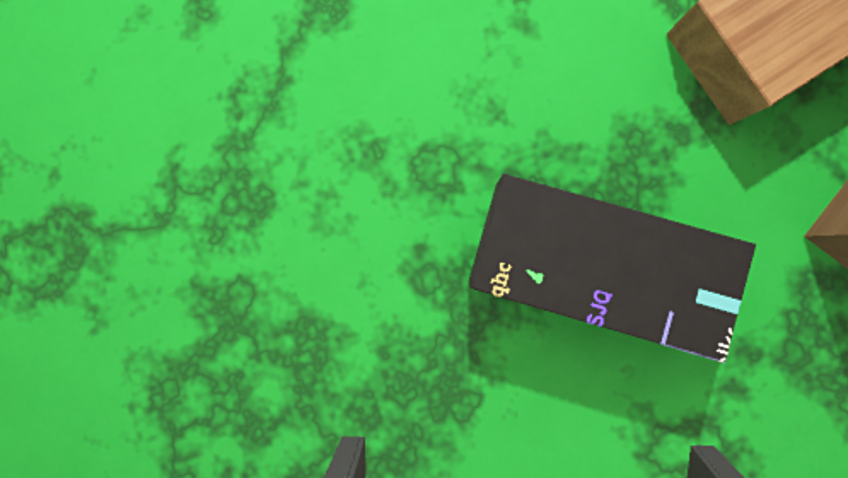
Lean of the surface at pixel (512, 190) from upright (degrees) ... 90 deg
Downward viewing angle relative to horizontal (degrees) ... 86 deg
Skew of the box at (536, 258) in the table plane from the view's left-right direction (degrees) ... 16 deg
